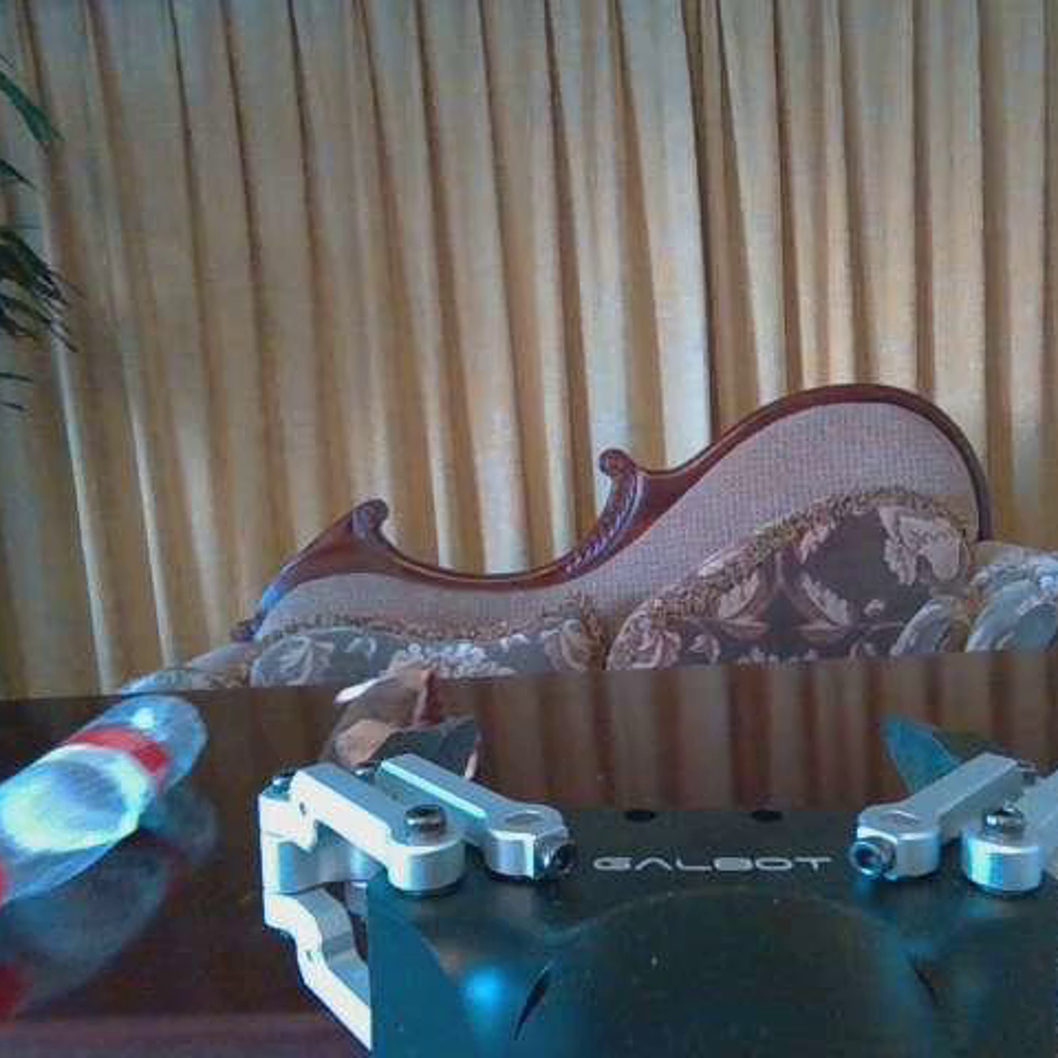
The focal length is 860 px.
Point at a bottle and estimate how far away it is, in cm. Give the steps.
Pixel: (49, 821)
Endpoints: (30, 765), (95, 860)
Apparent span = sqrt((95 - 30)^2 + (860 - 765)^2) = 115 px
Actual span: about 6.0 cm
Distance from the camera = focal length * actual span / apparent span = 860 * 6.0 / 115 = 44.9 cm
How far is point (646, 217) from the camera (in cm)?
238.7
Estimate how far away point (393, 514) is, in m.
2.479
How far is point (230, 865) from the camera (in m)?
0.451
